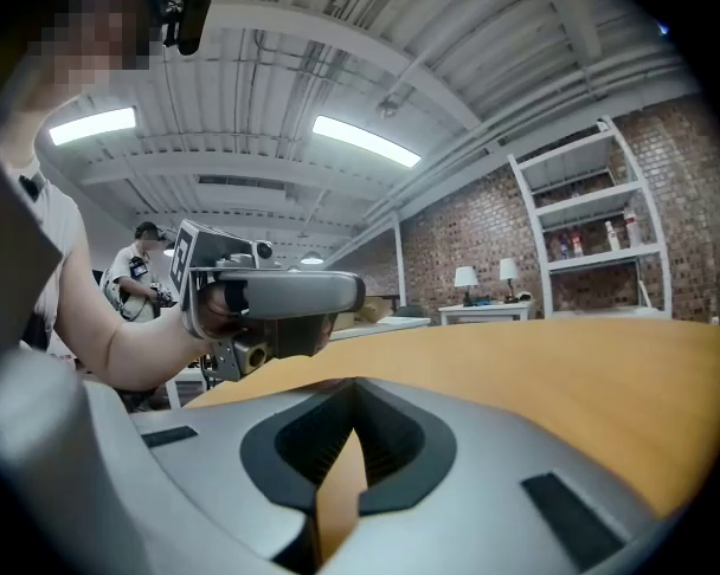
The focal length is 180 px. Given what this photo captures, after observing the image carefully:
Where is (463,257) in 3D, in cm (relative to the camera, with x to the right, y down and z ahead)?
(139.7, -40.5, 219.8)

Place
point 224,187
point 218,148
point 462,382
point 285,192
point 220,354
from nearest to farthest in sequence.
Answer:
point 220,354, point 462,382, point 218,148, point 224,187, point 285,192

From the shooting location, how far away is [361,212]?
3.441 m

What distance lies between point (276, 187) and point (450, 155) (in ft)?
8.701

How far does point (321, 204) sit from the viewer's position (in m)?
3.117

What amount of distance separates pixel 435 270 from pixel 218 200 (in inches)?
139.62

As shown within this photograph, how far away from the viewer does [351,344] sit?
527 mm

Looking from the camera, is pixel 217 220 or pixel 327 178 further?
pixel 217 220

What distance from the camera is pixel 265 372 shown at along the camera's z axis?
12.35 inches

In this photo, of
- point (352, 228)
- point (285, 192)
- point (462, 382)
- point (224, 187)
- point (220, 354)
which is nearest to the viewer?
point (220, 354)

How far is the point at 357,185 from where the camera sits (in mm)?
2625

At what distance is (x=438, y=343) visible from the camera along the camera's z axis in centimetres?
45.1

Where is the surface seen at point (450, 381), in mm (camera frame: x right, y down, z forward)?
(132, 138, 228)

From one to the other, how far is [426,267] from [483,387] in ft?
8.990

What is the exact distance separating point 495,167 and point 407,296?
2345mm

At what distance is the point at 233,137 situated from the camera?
150.3cm

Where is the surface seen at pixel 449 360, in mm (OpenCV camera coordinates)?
(175, 143, 315)

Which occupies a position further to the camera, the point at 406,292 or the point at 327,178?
the point at 406,292

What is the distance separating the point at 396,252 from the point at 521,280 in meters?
2.160

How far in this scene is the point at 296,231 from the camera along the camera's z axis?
3871 millimetres

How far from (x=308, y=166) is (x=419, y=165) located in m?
1.612

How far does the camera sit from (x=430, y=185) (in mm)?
2541
